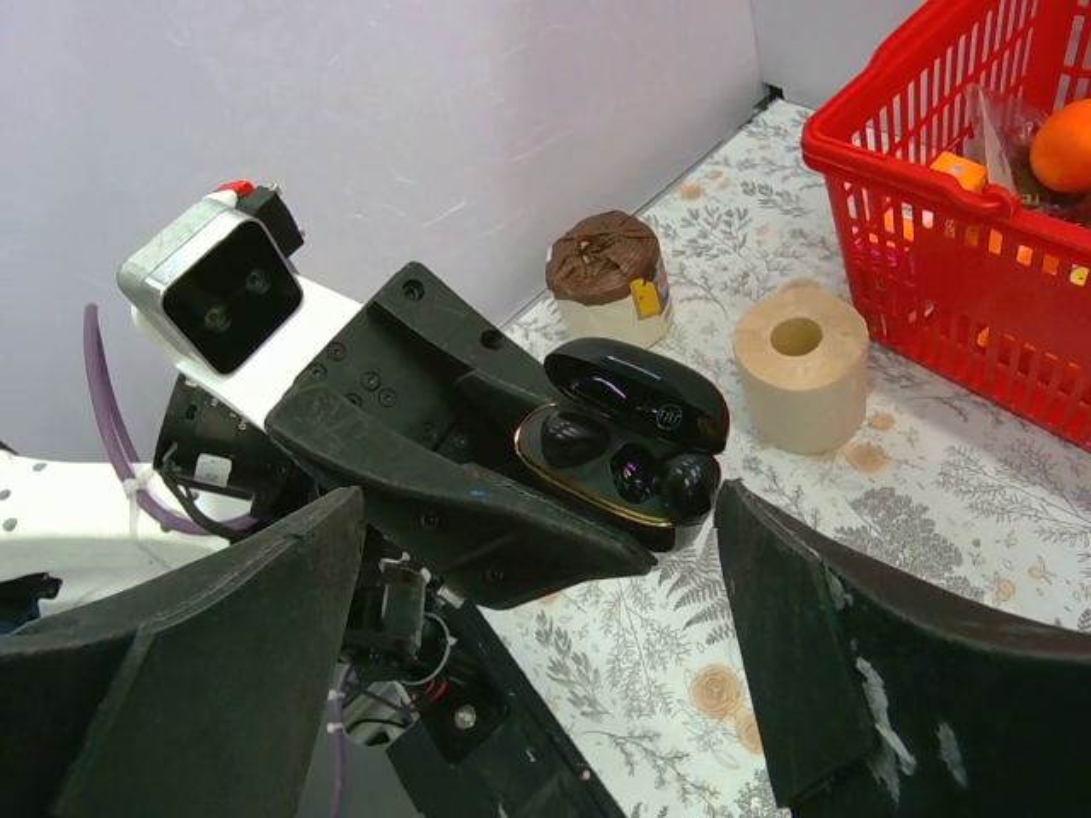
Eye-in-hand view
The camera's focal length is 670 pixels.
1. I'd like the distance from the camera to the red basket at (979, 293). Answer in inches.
18.5 in
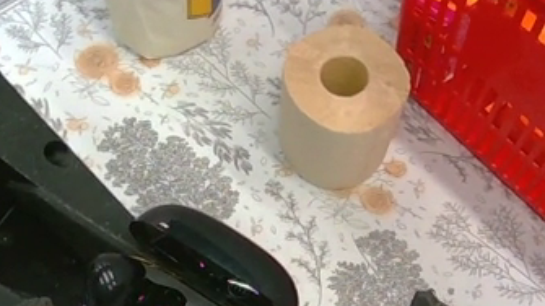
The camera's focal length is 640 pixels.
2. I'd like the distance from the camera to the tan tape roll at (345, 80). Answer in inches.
21.4 in
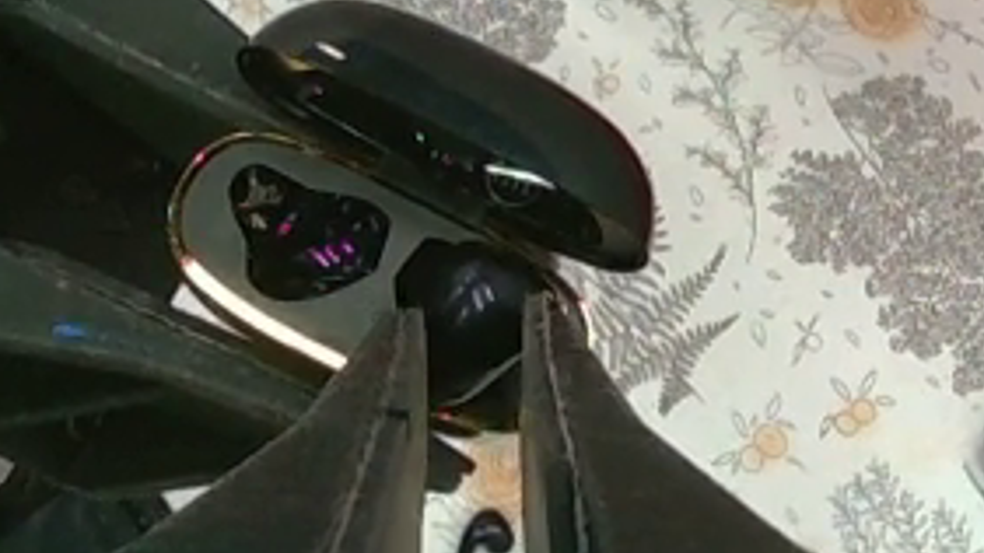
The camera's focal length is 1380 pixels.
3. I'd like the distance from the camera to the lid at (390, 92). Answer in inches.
6.1 in
